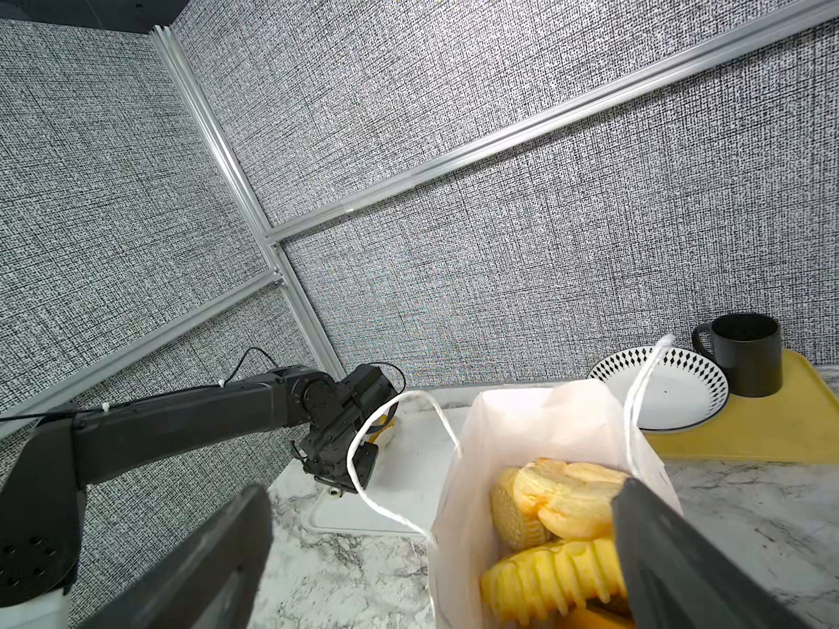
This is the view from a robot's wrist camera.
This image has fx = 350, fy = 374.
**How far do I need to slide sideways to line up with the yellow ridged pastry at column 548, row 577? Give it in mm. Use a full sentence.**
The side-to-side move that centers the gripper on the yellow ridged pastry at column 548, row 577 is 79 millimeters to the right.

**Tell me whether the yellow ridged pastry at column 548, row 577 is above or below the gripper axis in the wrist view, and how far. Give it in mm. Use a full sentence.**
In the wrist camera image, the vertical offset of the yellow ridged pastry at column 548, row 577 from the gripper's pointing line is 194 millimeters down.

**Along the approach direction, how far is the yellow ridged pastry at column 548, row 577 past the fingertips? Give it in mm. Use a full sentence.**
The yellow ridged pastry at column 548, row 577 lies ahead of the gripper tips, along the gripper axis, by 86 millimeters.

